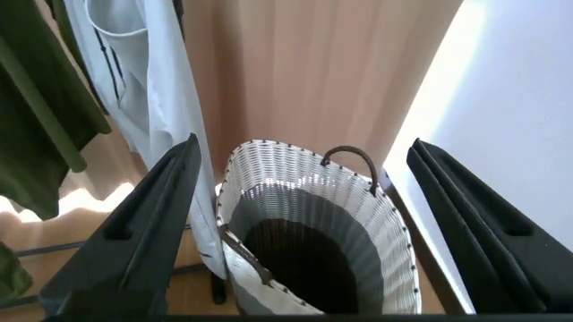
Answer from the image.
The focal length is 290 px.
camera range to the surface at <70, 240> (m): 0.91
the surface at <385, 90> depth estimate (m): 1.07
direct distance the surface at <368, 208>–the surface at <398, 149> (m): 0.56
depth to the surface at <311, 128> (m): 1.18
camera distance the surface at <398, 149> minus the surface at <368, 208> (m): 0.47
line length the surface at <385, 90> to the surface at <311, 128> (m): 0.31
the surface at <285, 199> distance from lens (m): 0.86
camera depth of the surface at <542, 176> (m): 0.66
